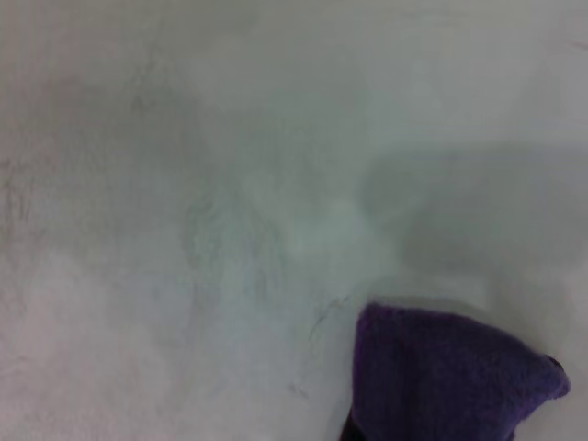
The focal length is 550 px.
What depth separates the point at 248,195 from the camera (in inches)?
8.95

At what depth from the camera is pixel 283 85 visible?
0.787 feet

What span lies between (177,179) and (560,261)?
0.165 metres

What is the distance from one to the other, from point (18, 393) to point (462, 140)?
0.203m

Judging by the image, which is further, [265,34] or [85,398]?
[265,34]

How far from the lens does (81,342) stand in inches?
8.12

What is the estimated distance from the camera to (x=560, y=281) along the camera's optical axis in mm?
238

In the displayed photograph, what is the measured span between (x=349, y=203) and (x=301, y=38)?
0.077 meters

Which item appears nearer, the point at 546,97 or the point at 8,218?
the point at 8,218

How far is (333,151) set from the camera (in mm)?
236

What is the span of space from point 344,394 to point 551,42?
0.614ft

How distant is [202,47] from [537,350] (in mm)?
188

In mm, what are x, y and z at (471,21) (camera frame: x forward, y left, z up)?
(259, -79, 92)

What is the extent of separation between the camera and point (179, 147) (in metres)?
0.228

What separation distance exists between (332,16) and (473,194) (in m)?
0.101

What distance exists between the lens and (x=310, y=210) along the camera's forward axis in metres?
0.229

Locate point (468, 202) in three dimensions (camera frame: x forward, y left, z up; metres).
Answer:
(0.240, -0.072, 0.008)

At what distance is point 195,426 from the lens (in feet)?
0.674

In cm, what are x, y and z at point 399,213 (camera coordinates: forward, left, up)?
(23.5, -4.2, 0.3)

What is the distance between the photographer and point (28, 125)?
0.725 feet
